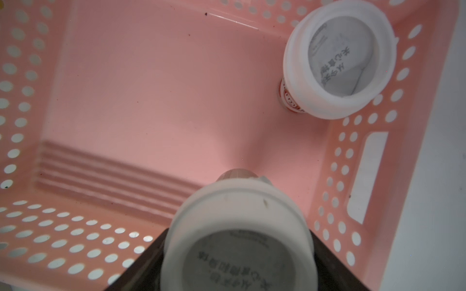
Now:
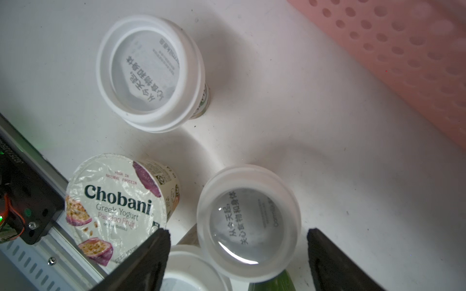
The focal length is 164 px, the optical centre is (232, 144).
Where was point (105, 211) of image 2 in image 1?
out of view
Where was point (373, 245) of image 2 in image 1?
out of view
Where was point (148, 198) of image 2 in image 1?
out of view
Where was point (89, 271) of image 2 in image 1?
out of view
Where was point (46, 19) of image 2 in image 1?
out of view
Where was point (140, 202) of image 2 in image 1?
out of view
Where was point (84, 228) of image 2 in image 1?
out of view
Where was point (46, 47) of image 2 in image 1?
out of view
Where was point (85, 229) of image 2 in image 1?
out of view
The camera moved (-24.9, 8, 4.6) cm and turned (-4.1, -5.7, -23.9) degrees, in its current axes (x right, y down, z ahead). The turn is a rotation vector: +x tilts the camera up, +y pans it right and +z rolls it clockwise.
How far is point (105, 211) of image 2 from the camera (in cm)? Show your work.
Match in image 1: out of view, so can't triangulate
Depth ≈ 14.2 cm
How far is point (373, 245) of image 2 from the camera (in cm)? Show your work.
Match in image 1: out of view, so can't triangulate
Depth ≈ 16.8 cm
